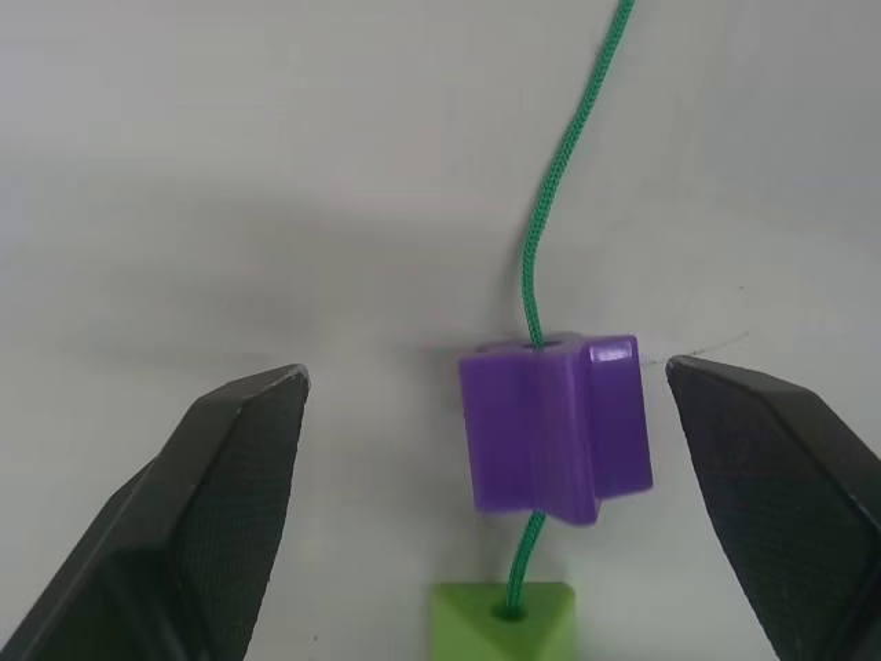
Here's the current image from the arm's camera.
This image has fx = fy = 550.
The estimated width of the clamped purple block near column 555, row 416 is 3.3 cm.
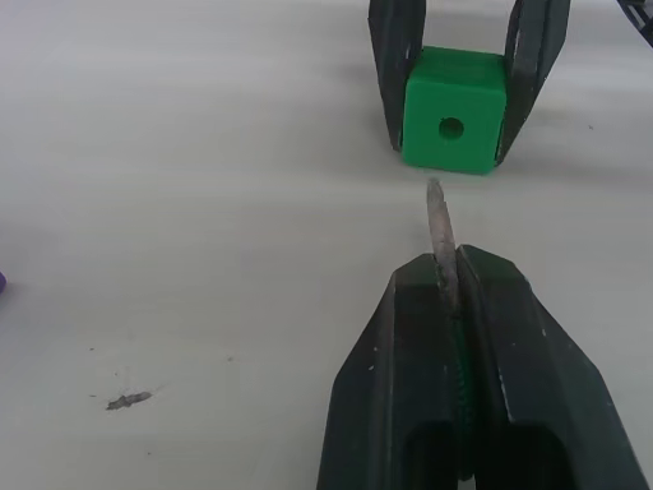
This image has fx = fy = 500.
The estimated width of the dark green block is 2.9 cm.
